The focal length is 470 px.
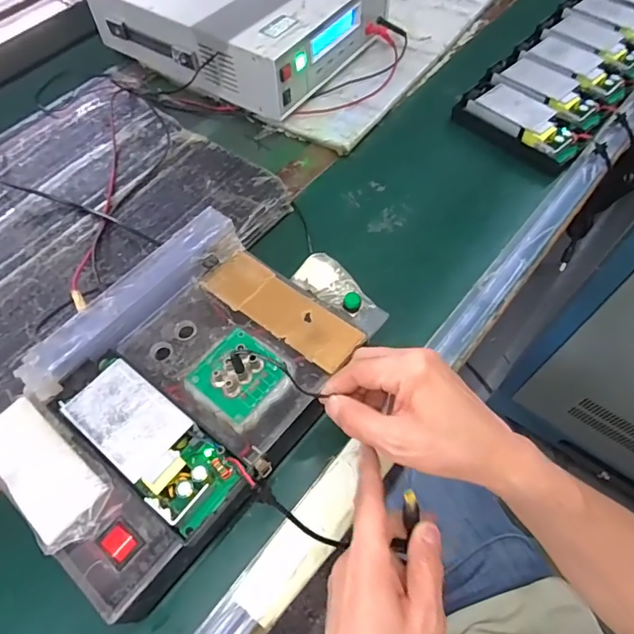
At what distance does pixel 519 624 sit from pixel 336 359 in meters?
0.362

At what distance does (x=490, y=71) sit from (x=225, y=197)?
1.463 ft

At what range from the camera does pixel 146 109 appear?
683 millimetres

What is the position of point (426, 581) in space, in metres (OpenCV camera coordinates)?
(0.074, 0.179, 0.313)

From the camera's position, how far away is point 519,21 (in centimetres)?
81.4

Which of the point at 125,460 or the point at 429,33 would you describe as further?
the point at 429,33

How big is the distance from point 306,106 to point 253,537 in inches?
22.95

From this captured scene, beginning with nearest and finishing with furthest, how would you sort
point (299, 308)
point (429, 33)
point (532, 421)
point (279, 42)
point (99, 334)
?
point (99, 334) < point (299, 308) < point (279, 42) < point (429, 33) < point (532, 421)

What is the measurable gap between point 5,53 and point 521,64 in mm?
788

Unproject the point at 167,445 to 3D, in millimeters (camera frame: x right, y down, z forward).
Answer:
(-112, 96, 343)

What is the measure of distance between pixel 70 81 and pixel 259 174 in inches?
16.69

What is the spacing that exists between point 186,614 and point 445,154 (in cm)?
61.5

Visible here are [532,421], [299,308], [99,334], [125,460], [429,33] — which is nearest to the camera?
[125,460]

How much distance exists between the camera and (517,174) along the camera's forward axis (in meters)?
0.636

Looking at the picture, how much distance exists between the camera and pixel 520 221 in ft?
1.932

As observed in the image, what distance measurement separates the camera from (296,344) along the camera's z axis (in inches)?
16.69

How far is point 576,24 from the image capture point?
2.495 feet

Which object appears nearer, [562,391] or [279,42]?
[279,42]

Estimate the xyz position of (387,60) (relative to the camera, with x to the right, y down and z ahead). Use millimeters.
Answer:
(107, -394, 738)

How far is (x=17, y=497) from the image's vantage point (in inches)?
13.95

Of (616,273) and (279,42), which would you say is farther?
(616,273)

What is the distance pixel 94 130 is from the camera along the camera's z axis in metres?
0.666

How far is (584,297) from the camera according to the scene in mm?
858
